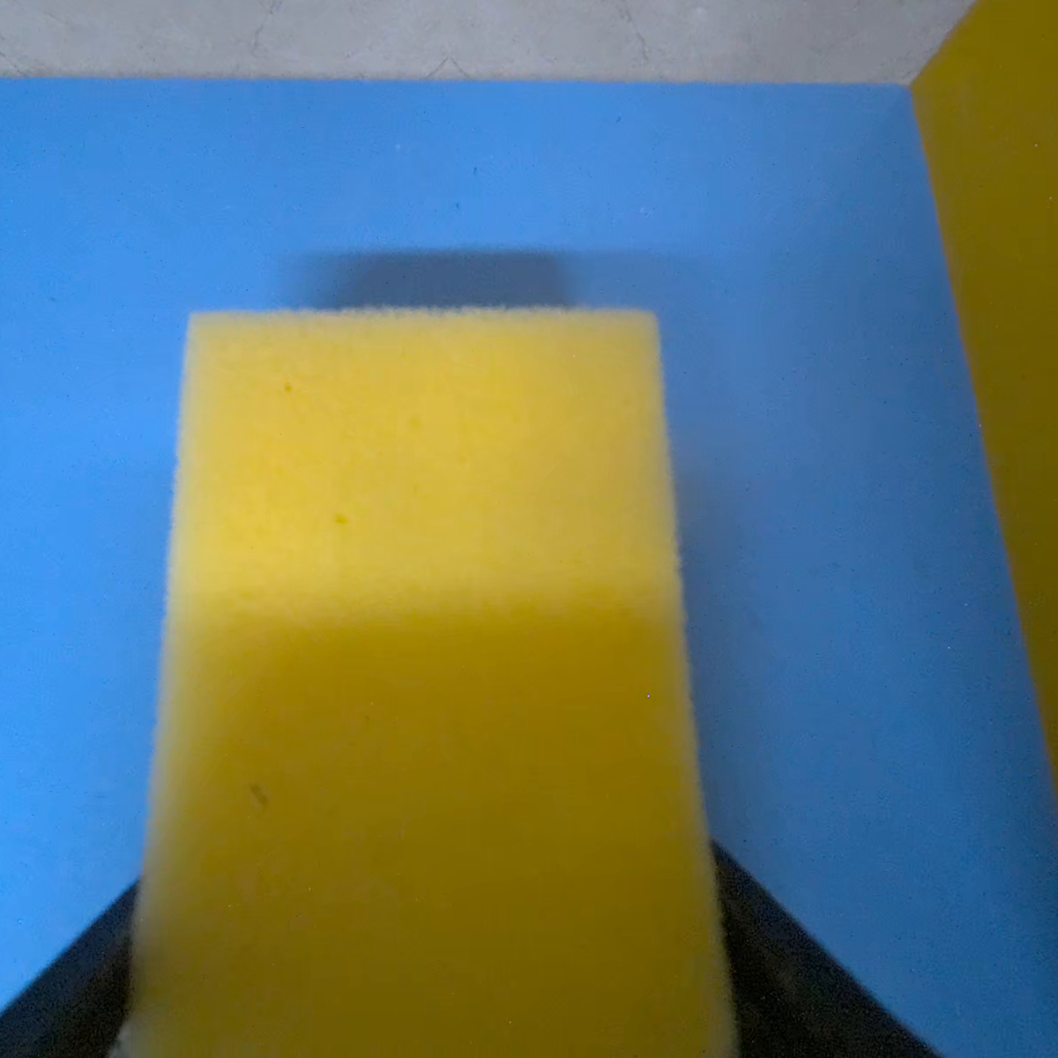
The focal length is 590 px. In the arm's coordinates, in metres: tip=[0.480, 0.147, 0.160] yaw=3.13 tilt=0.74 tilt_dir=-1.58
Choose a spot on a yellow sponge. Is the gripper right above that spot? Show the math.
Yellow sponge: pixel (491, 428)
Where the gripper would land: (437, 860)
Offset right in the picture ≈ 0.008 m
Offset up in the picture ≈ 0.059 m
Picture right, in the arm's axes = (cos(yaw), sin(yaw)) = (cos(3.13), sin(3.13)) = (-1.000, 0.012)
Picture up, in the arm's axes = (-sin(yaw), cos(yaw)) = (-0.012, -1.000)
Move = offset right × picture right + offset up × picture up = 0.008 × (-1.000, 0.012) + 0.059 × (-0.012, -1.000) = (-0.009, -0.059) m
Goal = tip + move = (0.480, 0.147) + (-0.009, -0.059) = (0.471, 0.088) m
Length of the move = √((-0.009)² + (-0.059)²) = 0.060 m
Lined up (within 0.02 m)? 0.060 ≥ 0.02, so no
